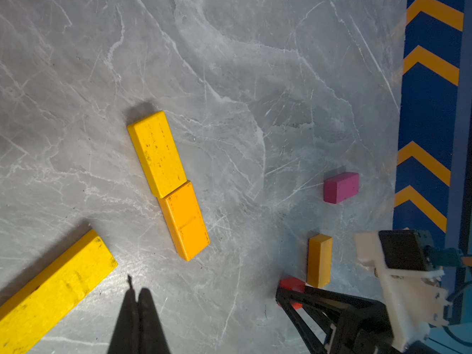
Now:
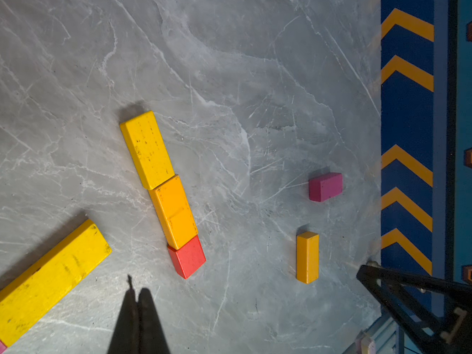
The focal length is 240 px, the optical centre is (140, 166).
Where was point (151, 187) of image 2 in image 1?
[161, 195]
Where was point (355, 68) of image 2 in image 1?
[377, 59]
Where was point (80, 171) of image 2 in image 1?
[82, 177]
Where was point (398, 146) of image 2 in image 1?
[415, 143]
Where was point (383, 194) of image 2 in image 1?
[396, 192]
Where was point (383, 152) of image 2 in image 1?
[399, 149]
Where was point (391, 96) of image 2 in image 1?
[411, 89]
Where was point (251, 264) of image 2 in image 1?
[262, 270]
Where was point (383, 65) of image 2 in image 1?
[405, 56]
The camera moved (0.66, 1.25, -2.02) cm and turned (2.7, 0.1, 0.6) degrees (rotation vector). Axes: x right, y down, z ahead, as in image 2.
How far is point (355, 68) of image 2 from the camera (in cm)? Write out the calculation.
Same point in image 1: (377, 59)
Lens distortion: small, but non-square pixels can throw off triangulation
Depth ≈ 39.8 cm
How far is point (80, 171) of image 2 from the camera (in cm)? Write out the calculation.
Same point in image 1: (82, 177)
Lens distortion: small
Corrected for the turn = (82, 177) rotated by (-2.7, -0.1, -0.6) degrees = (82, 189)
Shift in y = 189 − 171 = 18 px
Pixels from centre = 189 − 166 = 23 px
Depth = (focal length × move down − pixels from centre × move ahead) ÷ shift = (240 × 1.25 − 23 × (-2.02)) ÷ 18 = (300 − (-46.46)) ÷ 18 = 346.46 ÷ 18 = 19.2 cm
